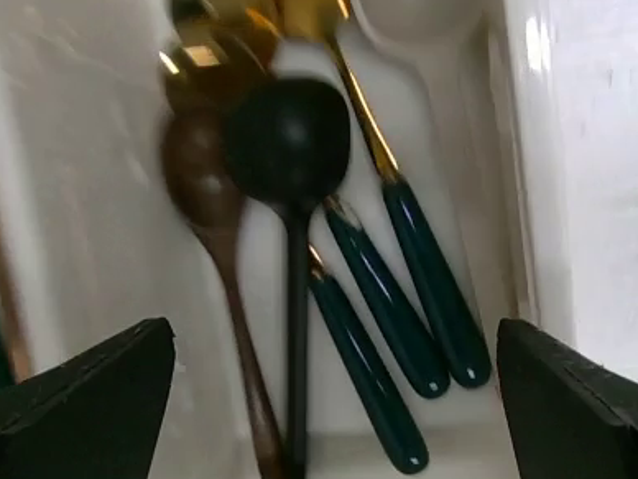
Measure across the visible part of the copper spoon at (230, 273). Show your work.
Physical size ~ 13.2 cm
Opposite edges: (182, 114), (280, 439)
Size in the image = sqrt((280 - 182)**2 + (439 - 114)**2) = 339 px
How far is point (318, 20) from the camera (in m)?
0.229
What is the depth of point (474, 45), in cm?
21.7
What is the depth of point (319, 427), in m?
0.268
